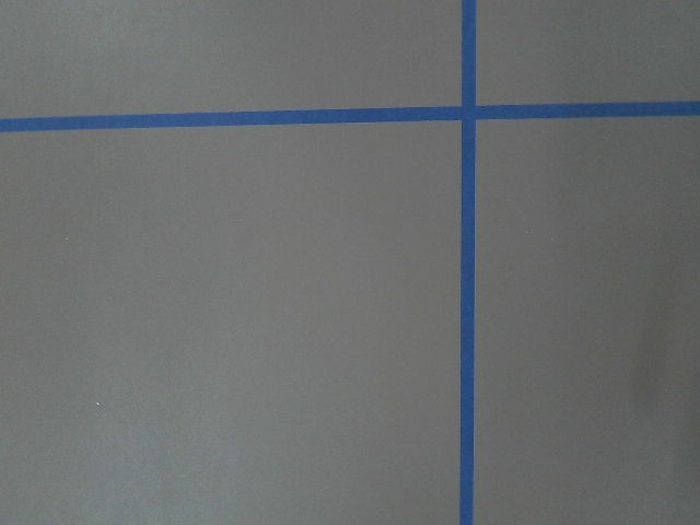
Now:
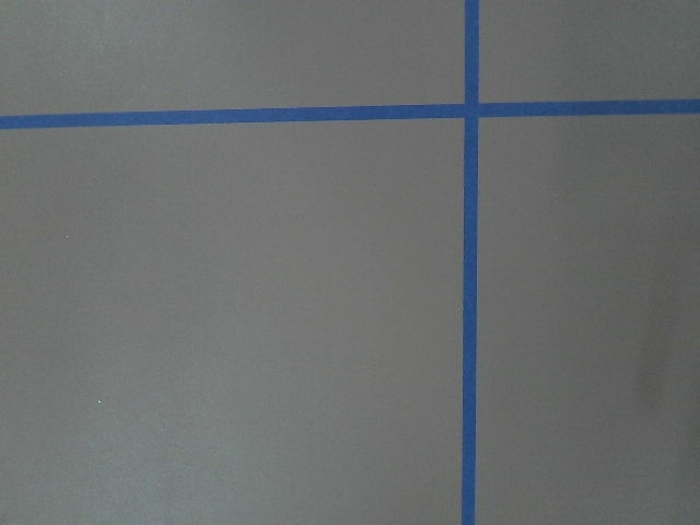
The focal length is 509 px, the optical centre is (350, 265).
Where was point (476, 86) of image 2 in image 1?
[473, 89]
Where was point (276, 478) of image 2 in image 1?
[274, 479]
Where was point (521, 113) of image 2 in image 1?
[518, 115]
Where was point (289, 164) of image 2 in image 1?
[287, 166]
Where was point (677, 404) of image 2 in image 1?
[674, 404]
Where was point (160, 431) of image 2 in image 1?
[159, 433]
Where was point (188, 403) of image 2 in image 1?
[187, 404]
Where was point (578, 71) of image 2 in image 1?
[574, 74]
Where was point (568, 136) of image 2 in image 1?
[565, 138]
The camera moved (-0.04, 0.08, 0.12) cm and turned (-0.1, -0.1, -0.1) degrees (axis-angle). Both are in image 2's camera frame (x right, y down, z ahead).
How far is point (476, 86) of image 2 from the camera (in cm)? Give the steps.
In image 1: (473, 89)
Lens distortion: small
Without the rotation = (473, 89) rotated by (0.1, 0.1, 0.1) degrees = (474, 88)
Disparity in x = 474 - 476 = -2 px, too small to triangulate
Estimated depth: about 36.2 cm
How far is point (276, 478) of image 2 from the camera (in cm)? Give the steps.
In image 1: (274, 479)
Lens distortion: small
Without the rotation = (274, 479) rotated by (0.1, 0.1, 0.1) degrees = (275, 478)
Disparity in x = 275 - 276 = -1 px, too small to triangulate
Estimated depth: about 39.4 cm
